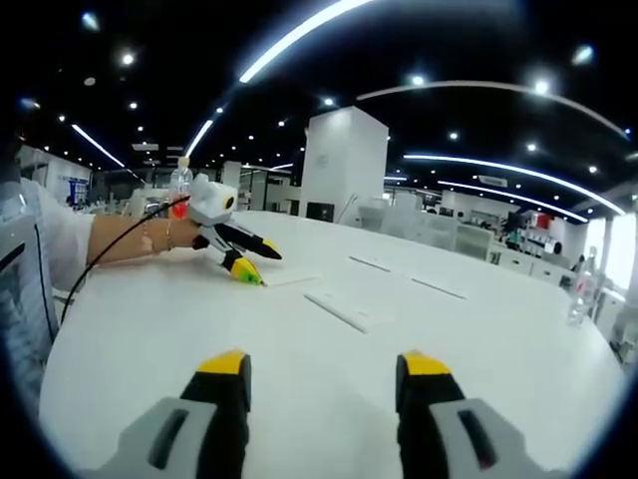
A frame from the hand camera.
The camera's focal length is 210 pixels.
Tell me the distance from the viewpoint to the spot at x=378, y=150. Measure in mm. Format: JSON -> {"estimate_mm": 3024}
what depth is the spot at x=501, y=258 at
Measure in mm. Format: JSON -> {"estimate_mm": 1493}
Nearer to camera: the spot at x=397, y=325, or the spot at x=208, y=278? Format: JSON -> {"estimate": "spot at x=397, y=325"}
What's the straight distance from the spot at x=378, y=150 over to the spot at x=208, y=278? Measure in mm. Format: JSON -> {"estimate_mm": 3417}
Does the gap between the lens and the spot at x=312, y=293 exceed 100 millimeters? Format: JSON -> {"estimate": true}
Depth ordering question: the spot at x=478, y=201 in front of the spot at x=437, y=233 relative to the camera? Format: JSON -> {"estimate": false}
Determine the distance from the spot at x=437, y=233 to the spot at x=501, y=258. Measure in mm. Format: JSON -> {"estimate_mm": 1202}
